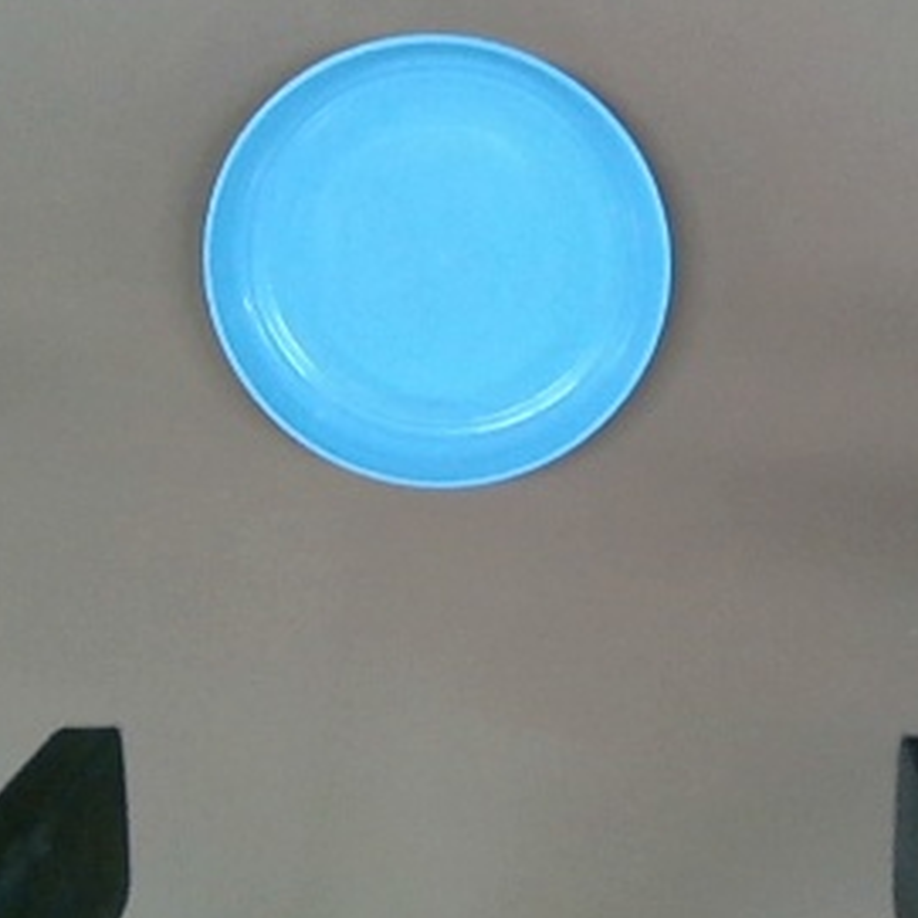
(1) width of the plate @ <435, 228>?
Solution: 19.9 centimetres.
